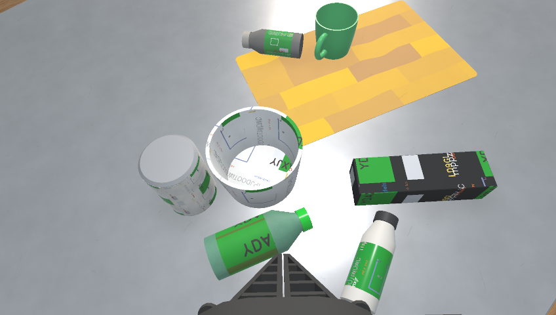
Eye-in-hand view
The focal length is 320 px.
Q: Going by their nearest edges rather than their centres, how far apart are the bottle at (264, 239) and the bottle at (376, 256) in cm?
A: 6.2
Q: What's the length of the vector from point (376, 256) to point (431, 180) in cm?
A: 13.0
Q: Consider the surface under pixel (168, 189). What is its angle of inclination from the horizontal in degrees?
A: 89
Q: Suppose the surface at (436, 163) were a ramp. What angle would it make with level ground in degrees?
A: 0
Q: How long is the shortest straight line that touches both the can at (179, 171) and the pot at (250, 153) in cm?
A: 0.5
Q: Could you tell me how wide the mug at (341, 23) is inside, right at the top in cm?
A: 7.1
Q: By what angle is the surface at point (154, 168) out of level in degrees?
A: 0
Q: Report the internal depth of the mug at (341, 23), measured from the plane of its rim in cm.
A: 6.7
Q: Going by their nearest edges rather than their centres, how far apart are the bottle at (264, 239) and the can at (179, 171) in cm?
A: 4.7
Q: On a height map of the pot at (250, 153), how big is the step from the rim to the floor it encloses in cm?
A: 8.3
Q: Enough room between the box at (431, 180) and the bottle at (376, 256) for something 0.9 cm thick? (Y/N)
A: Y.
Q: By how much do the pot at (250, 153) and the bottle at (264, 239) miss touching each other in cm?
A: 1.4
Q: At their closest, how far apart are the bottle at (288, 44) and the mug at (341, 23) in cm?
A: 2.2
